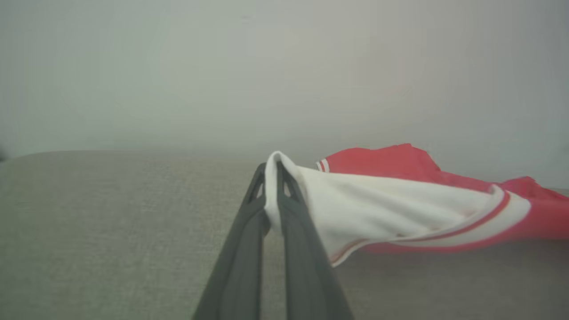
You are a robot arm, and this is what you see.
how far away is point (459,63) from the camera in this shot 0.379 m
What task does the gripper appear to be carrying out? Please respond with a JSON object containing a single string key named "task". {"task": "gripping and manipulating a piece of red and white fabric"}
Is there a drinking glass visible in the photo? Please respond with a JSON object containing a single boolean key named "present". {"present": false}
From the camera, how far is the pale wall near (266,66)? 0.382 m
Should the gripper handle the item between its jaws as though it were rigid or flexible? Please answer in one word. Flexible
